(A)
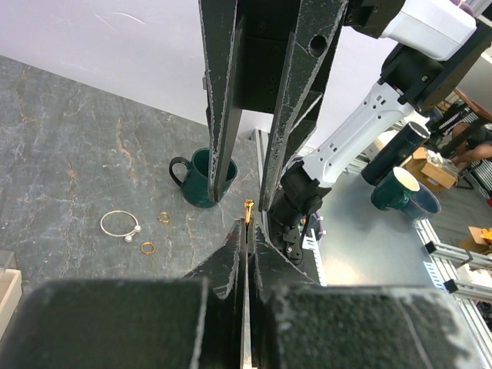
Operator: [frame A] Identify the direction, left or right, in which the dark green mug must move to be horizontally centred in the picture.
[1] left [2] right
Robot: 1
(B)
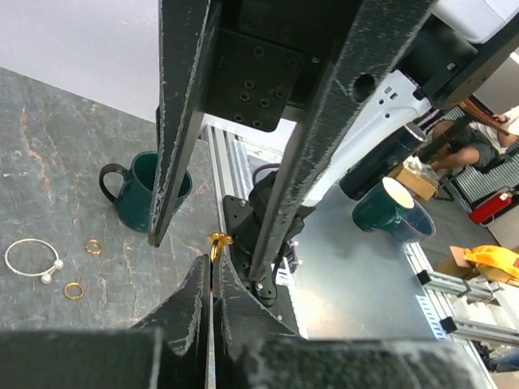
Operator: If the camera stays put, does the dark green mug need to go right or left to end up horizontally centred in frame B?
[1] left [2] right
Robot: 1
